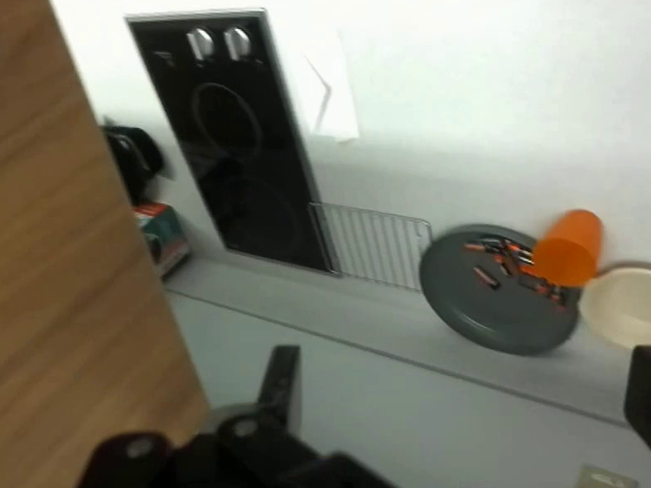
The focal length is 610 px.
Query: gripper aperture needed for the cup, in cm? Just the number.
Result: 7.1
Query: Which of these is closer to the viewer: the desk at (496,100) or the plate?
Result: desk
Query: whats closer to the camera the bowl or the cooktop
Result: bowl
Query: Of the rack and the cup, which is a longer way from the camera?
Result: rack
